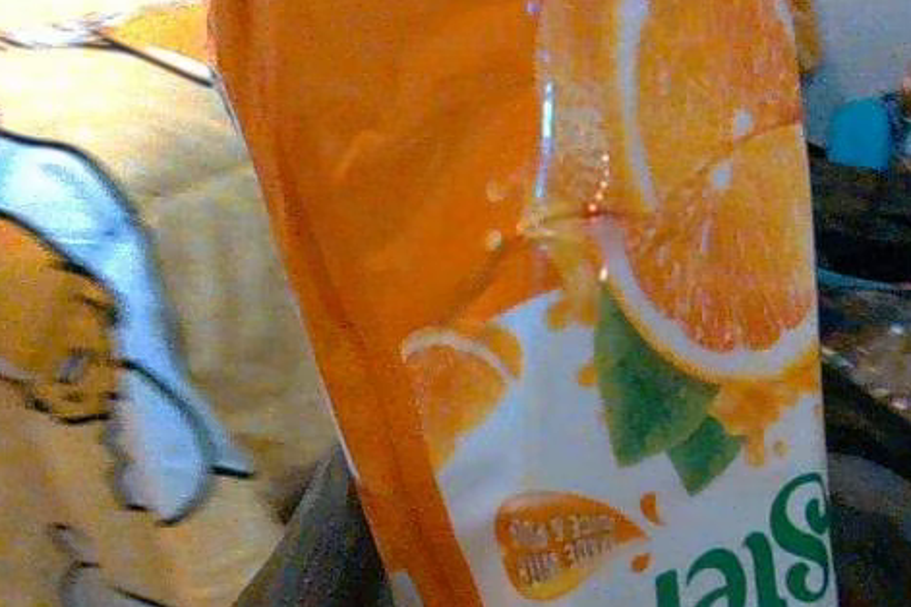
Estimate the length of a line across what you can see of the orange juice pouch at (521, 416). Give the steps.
Real size: about 4.0 cm
Edge pixels: (342, 435), (819, 385)
Apparent size = sqrt((819 - 342)^2 + (435 - 385)^2) = 480 px
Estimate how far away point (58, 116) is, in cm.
44.4
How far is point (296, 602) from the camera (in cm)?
6.5
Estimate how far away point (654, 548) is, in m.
0.061
